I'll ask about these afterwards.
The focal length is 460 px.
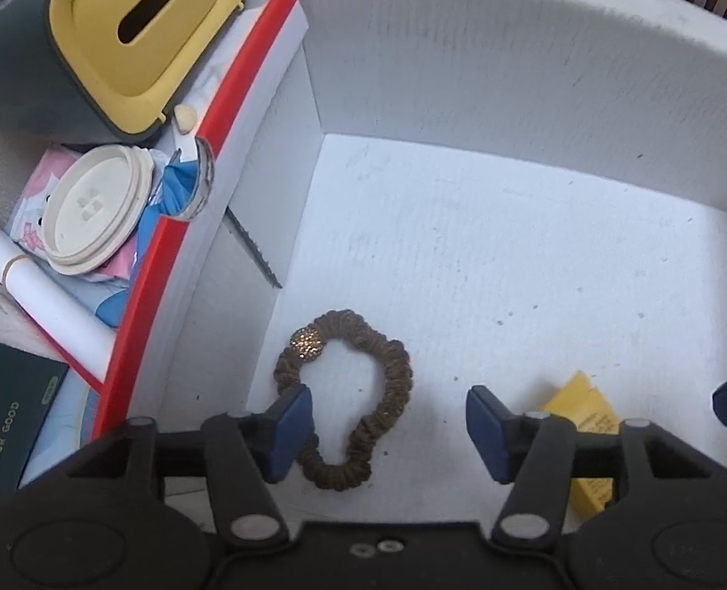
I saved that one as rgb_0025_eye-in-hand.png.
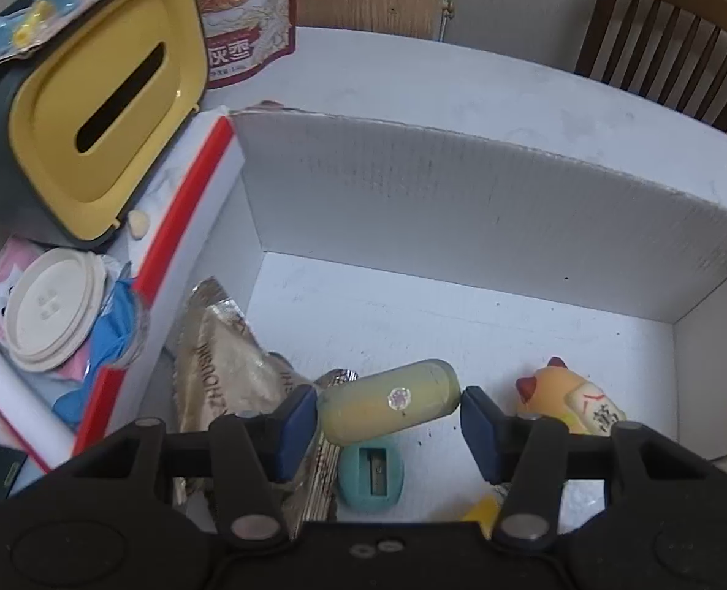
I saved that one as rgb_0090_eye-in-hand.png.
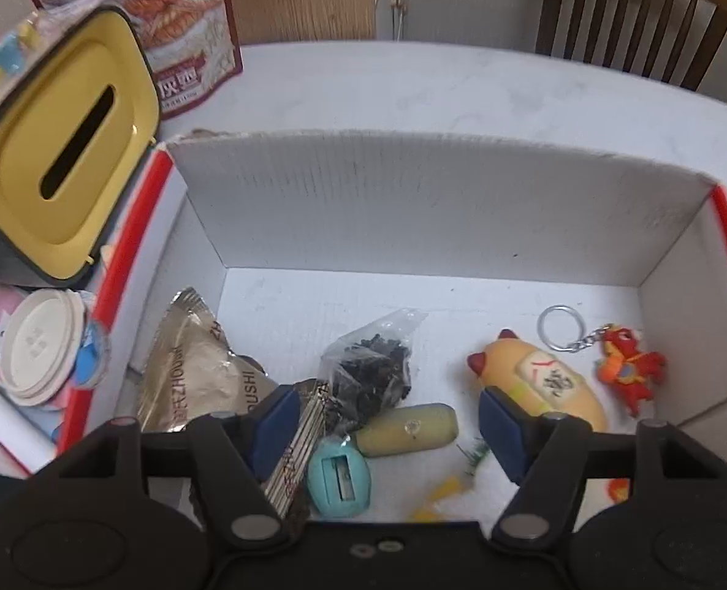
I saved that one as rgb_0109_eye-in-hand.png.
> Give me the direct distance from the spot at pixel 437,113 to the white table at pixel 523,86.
roughly 3.8 inches
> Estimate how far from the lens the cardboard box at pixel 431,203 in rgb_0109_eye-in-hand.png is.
About 8.9 inches.
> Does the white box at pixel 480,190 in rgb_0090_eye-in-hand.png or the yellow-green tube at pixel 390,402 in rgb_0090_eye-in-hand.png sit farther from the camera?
The white box, by depth.
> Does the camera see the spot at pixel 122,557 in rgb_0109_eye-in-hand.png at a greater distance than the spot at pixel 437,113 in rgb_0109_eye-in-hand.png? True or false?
False.
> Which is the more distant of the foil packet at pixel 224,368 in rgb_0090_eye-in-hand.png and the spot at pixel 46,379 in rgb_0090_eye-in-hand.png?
The farther one is the spot at pixel 46,379 in rgb_0090_eye-in-hand.png.
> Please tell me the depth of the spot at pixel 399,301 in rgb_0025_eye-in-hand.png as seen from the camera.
Depth: 8.8 inches.
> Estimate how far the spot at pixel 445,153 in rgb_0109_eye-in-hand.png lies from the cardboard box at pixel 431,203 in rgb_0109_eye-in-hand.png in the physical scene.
Looks like 1.3 inches.
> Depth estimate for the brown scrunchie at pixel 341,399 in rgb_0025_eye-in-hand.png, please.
Looks like 8.2 inches.
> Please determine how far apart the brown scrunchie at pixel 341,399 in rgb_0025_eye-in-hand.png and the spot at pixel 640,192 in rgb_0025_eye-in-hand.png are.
Best guess: 8.1 inches.
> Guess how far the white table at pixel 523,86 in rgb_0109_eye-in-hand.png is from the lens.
Roughly 14.7 inches from the viewpoint.
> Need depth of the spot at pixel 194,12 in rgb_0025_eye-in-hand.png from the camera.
It's 9.9 inches away.
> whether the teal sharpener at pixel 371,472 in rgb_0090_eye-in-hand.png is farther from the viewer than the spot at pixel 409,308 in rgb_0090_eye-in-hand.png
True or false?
False.
